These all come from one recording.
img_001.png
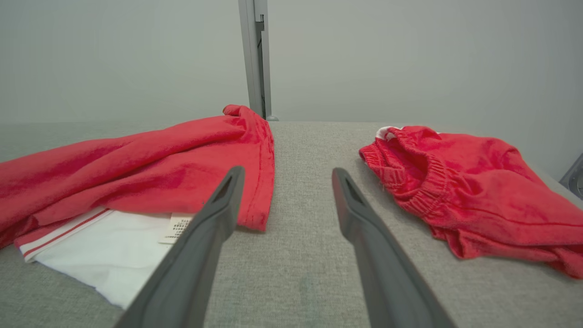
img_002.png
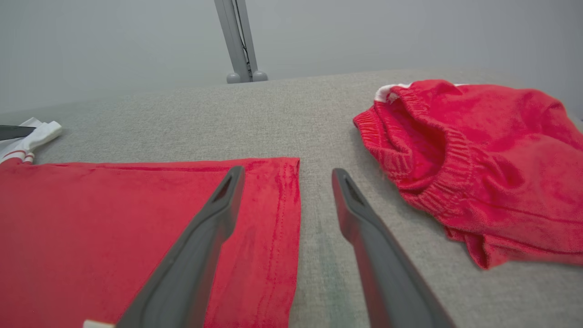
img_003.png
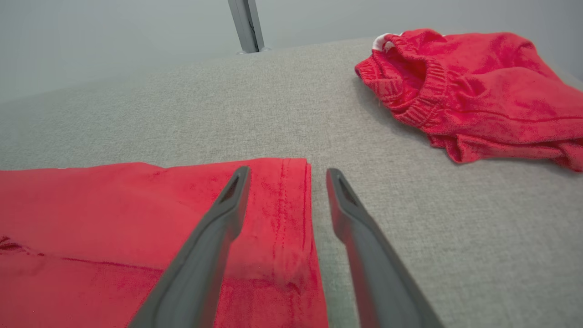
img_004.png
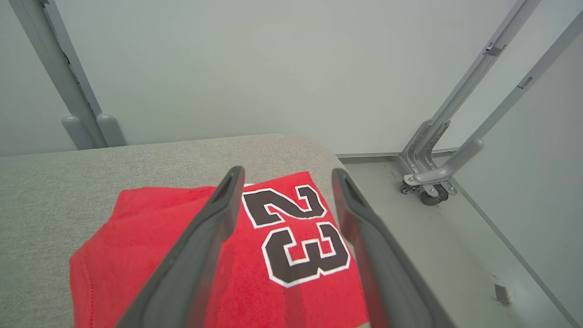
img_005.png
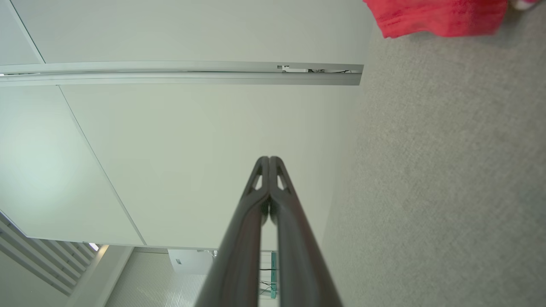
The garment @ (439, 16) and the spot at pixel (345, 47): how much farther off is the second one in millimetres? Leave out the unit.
476
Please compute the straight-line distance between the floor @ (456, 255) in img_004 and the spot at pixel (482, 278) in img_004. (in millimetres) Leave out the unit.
82
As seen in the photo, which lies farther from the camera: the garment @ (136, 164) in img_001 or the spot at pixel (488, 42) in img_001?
spot at pixel (488, 42) in img_001
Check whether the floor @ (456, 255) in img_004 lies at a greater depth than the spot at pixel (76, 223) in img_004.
Yes
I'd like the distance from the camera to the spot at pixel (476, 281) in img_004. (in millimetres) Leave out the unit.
595
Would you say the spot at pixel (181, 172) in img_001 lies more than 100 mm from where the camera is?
Yes
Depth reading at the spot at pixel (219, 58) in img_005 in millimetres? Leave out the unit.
631
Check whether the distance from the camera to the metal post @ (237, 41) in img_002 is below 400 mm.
No
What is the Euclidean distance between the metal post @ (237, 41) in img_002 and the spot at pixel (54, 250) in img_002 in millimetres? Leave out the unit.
526
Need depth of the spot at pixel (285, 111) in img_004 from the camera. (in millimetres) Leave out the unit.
641
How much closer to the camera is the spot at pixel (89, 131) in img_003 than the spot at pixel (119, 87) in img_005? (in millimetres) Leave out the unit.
451
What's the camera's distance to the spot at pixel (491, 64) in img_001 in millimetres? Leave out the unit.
544
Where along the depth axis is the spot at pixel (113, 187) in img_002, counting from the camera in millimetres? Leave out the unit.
182
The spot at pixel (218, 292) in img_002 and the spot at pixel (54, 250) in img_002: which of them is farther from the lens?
spot at pixel (54, 250) in img_002
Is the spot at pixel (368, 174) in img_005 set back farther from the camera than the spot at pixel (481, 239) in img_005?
Yes
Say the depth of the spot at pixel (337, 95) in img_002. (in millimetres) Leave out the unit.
267
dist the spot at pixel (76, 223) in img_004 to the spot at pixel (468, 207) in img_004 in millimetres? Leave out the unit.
1002
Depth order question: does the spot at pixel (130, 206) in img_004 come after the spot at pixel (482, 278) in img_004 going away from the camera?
No
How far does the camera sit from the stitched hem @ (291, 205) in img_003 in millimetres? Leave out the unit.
145
